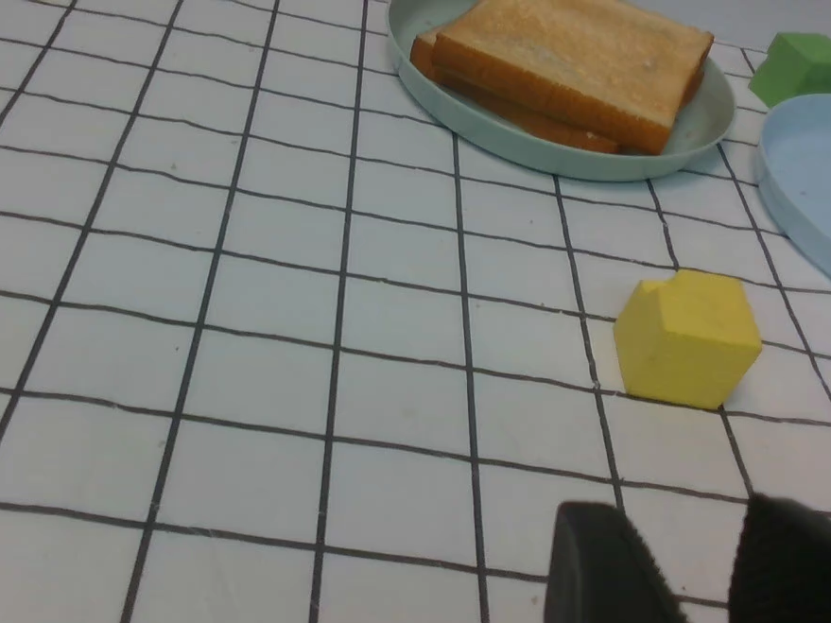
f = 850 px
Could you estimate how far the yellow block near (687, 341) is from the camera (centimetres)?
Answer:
28.9 cm
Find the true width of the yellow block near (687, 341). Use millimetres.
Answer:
53 mm
